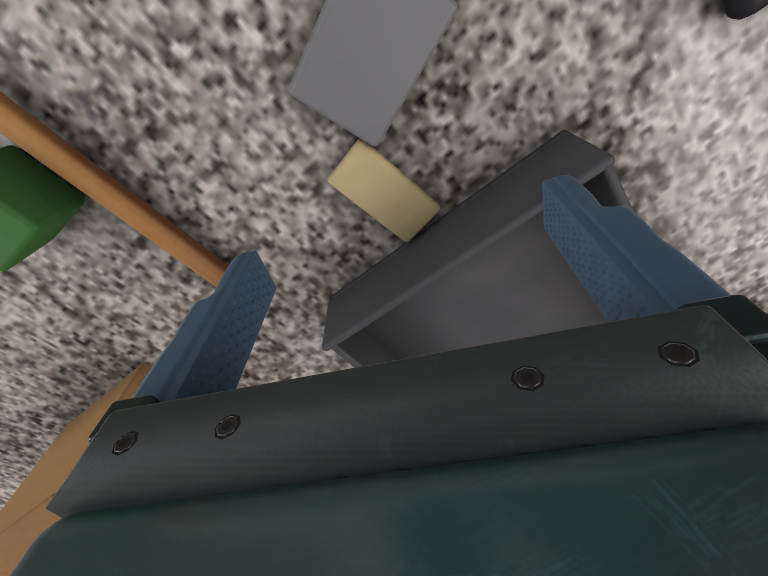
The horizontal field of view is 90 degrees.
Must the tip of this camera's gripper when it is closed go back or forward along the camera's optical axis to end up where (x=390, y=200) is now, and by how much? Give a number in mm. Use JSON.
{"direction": "forward", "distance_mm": 64}

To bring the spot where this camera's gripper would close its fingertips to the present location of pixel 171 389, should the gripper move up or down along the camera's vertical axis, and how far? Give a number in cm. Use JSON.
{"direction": "down", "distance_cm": 4.5}

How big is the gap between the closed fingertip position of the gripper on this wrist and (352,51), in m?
0.090

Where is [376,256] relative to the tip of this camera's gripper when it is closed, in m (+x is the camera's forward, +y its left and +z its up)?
(0.091, 0.010, 0.001)

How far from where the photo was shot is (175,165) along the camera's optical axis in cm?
20.7

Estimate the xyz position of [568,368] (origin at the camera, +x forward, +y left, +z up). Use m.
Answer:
(0.057, -0.027, -0.012)

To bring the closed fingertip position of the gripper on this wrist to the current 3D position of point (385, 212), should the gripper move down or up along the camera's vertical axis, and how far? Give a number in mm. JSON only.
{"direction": "up", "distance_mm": 24}

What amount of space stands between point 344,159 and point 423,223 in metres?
0.057

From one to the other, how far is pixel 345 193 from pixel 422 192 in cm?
4.3

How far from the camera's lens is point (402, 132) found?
20.1 centimetres

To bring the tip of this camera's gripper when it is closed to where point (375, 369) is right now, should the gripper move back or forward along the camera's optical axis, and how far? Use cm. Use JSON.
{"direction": "back", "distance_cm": 8.4}

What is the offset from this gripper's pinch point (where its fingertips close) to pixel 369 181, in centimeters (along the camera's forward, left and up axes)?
(5.8, 1.3, 3.9)

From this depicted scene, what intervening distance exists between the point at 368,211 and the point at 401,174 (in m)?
0.028

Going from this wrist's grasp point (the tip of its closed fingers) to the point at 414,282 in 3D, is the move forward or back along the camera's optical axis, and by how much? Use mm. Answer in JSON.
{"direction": "forward", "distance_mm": 46}

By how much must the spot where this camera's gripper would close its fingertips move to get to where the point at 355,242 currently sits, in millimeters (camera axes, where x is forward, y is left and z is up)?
(85, 22, 9)

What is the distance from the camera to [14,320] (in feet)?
0.860

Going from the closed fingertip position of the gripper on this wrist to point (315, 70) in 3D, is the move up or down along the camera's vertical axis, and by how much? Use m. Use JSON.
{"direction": "up", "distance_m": 0.080}

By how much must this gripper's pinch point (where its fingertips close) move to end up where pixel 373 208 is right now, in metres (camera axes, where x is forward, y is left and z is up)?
(0.067, 0.011, 0.026)

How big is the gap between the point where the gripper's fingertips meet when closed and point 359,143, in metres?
0.074

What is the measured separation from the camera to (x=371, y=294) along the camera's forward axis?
0.721ft
